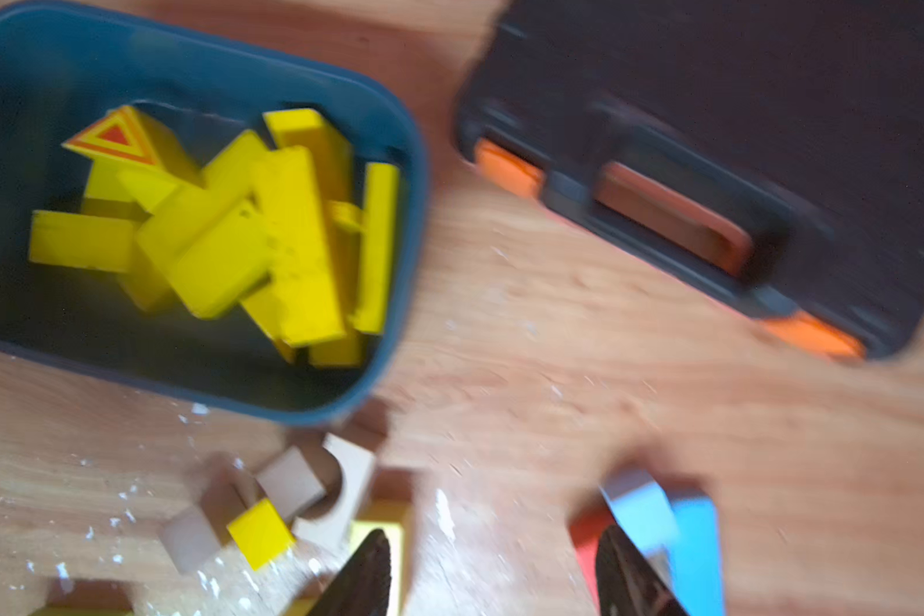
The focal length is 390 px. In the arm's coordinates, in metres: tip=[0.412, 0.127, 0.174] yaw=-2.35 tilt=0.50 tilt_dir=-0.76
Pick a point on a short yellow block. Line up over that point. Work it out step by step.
Short yellow block: pixel (76, 240)
Where the gripper would land: (503, 419)
Error right in the image ~ -0.254 m
Error up in the image ~ 0.102 m
Image right, in the arm's axes = (cos(yaw), sin(yaw)) = (cos(-2.35), sin(-2.35)) = (-0.703, -0.711)
Image up, in the arm's axes = (-sin(yaw), cos(yaw)) = (0.711, -0.703)
Move = error right * image right + error up * image up = -0.254 * (-0.703, -0.711) + 0.102 * (0.711, -0.703) = (0.251, 0.109) m
Goal = tip + move = (0.412, 0.127) + (0.251, 0.109) = (0.663, 0.236) m
Length of the move = sqrt(0.251**2 + 0.109**2) = 0.274 m
Lined up to begin with (within 0.02 m)? 0.274 >= 0.02, so no
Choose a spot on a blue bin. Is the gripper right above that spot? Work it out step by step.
Blue bin: pixel (53, 61)
Where the gripper would land: (503, 419)
Error right in the image ~ -0.257 m
Error up in the image ~ 0.195 m
Image right, in the arm's axes = (cos(yaw), sin(yaw)) = (cos(-2.35), sin(-2.35)) = (-0.703, -0.711)
Image up, in the arm's axes = (-sin(yaw), cos(yaw)) = (0.711, -0.703)
Move = error right * image right + error up * image up = -0.257 * (-0.703, -0.711) + 0.195 * (0.711, -0.703) = (0.319, 0.046) m
Goal = tip + move = (0.412, 0.127) + (0.319, 0.046) = (0.731, 0.173) m
Length of the move = sqrt(0.319**2 + 0.046**2) = 0.322 m
Lined up (within 0.02 m)? 0.322 >= 0.02, so no
